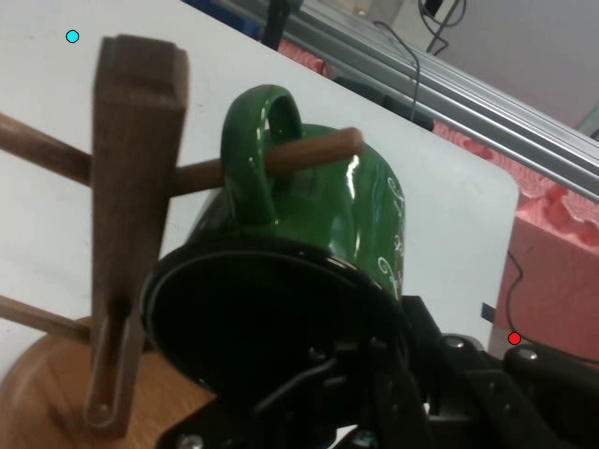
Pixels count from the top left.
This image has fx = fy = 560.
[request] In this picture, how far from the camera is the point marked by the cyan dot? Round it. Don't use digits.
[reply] twenty-four inches
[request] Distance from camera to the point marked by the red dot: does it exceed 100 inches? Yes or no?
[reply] no
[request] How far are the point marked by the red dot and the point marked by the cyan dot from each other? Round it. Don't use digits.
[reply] forty-three inches
